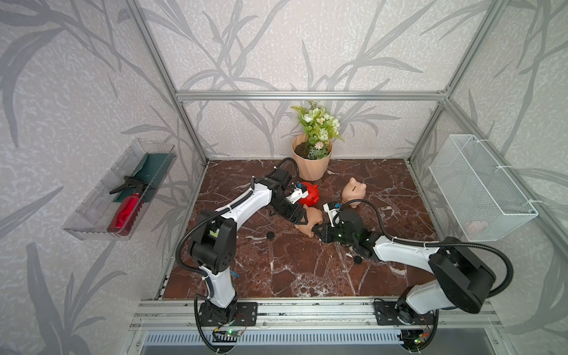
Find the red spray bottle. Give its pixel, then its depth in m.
(131, 211), 0.579 m
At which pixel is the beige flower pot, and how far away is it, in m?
(312, 159), 0.980 m
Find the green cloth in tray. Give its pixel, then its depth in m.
(152, 168), 0.763 m
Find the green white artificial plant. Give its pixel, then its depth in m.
(319, 134), 0.940 m
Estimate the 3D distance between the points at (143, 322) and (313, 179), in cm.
85.9
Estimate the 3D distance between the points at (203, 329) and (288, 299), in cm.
29.3
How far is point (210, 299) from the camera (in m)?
0.632
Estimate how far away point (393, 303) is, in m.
0.765
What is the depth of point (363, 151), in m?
1.246
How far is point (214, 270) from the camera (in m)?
0.497
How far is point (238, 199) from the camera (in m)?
0.576
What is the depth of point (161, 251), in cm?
90.2
